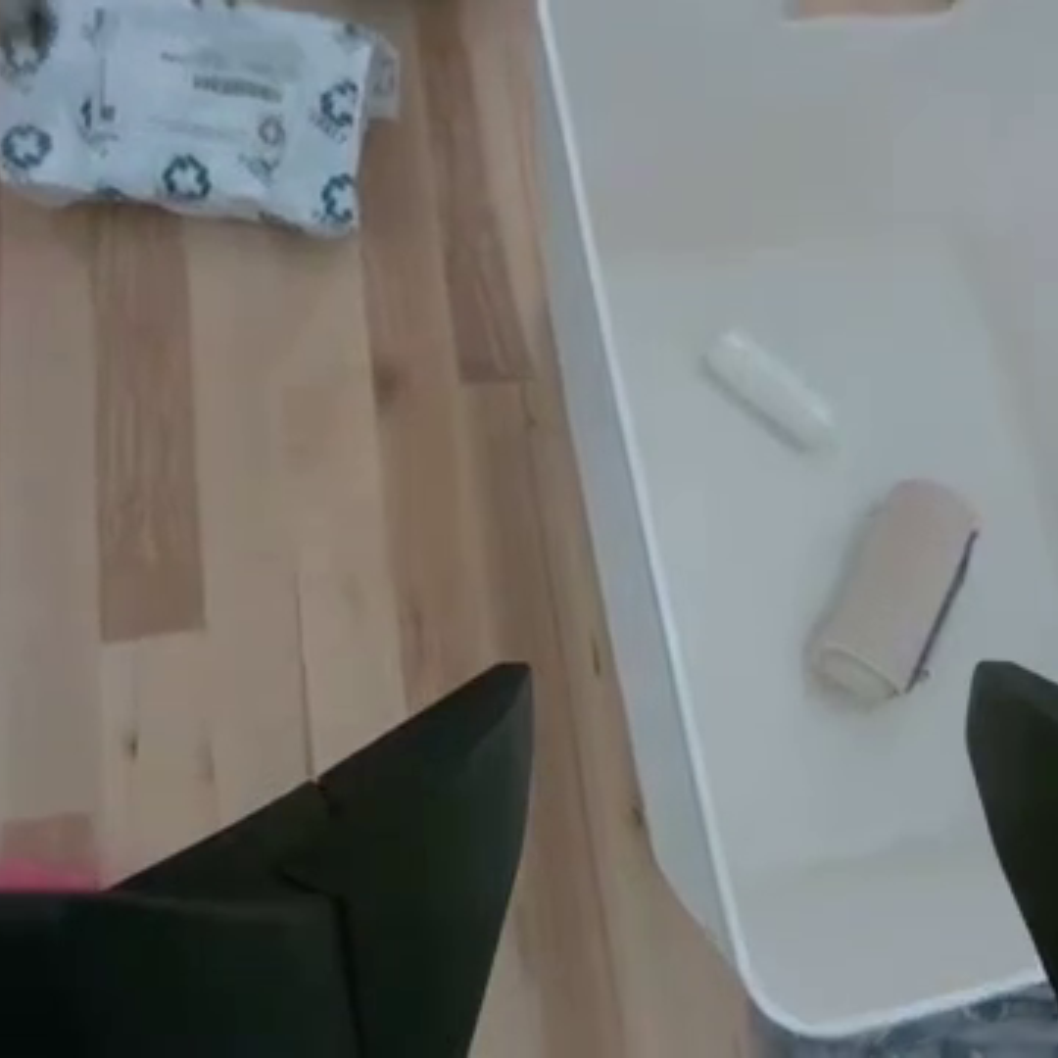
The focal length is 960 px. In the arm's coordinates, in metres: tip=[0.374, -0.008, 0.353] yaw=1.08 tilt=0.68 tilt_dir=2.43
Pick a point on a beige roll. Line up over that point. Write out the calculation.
Beige roll: pixel (871, 645)
Spot straight below the gripper: (552, 799)
Offset right in the image ≈ 0.149 m
Offset up in the image ≈ 0.071 m
Image right, in the arm's axes = (cos(yaw), sin(yaw)) = (cos(1.08), sin(1.08)) = (0.471, 0.882)
Image up, in the arm's axes = (-sin(yaw), cos(yaw)) = (-0.882, 0.471)
Move = offset right × image right + offset up × image up = 0.149 × (0.471, 0.882) + 0.071 × (-0.882, 0.471) = (0.008, 0.165) m
Target = tip + move = (0.374, -0.008) + (0.008, 0.165) = (0.382, 0.157) m
Length of the move = √(0.008² + 0.165²) = 0.165 m
Lined up already (within 0.02 m)? 0.165 ≥ 0.02, so no
